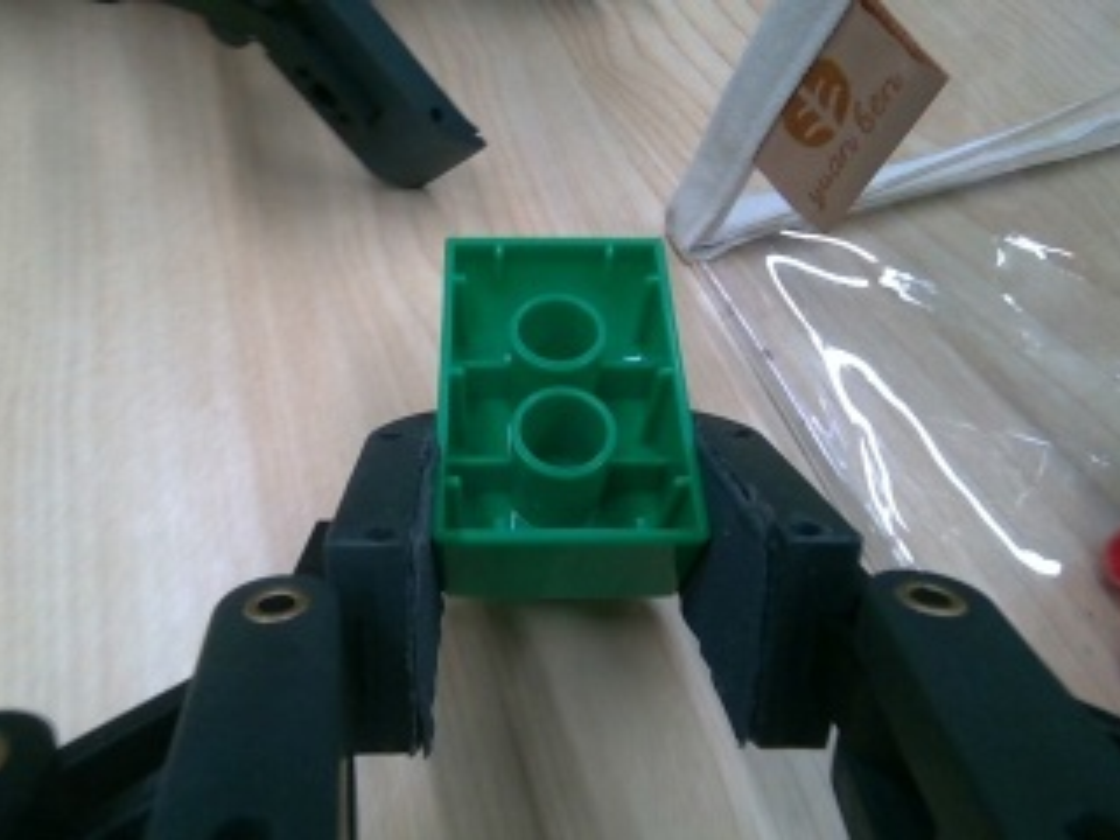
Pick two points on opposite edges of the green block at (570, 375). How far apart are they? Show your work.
True span: about 4.4 cm
Edges: (570, 239), (570, 596)
Span in the image = 596 - 239 = 357 px
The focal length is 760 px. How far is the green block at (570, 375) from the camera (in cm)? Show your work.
Depth = focal length * true span / span in the image = 760 * 4.4 / 357 = 9.4 cm
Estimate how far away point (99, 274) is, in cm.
14.9
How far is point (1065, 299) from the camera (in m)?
0.148
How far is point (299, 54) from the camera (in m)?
0.132
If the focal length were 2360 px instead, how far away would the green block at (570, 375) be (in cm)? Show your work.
Depth = focal length * true span / span in the image = 2360 * 4.4 / 357 = 29.1 cm
